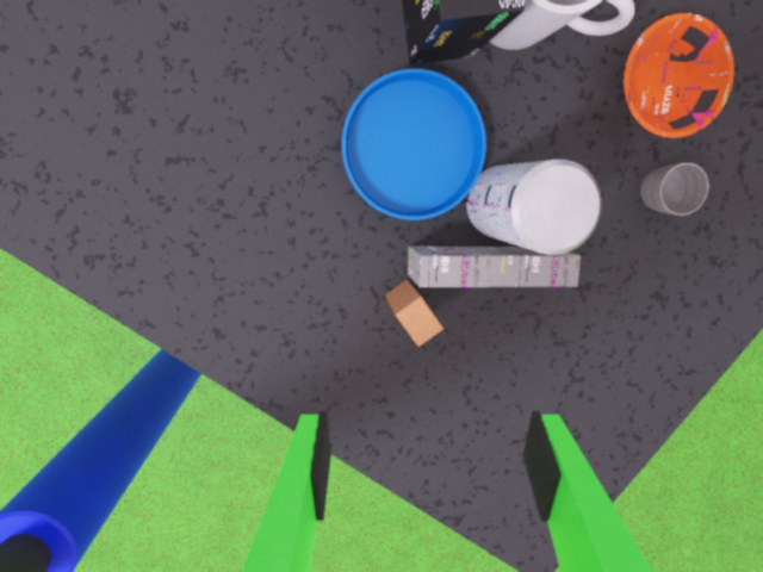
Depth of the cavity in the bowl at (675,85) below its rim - 2.6 cm
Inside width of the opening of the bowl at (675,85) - 9.1 cm
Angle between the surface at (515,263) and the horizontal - 0 deg
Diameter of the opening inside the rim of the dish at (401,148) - 11.8 cm
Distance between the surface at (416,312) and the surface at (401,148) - 14.8 cm
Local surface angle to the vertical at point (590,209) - 90 deg
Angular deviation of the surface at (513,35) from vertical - 1 deg
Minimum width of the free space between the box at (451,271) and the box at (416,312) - 0.5 cm
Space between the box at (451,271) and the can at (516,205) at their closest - 0.9 cm
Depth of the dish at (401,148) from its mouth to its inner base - 1.8 cm
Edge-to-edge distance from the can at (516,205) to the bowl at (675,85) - 9.3 cm
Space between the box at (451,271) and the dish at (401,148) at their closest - 2.6 cm
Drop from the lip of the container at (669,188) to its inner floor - 2.5 cm
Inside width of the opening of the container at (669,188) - 4.4 cm
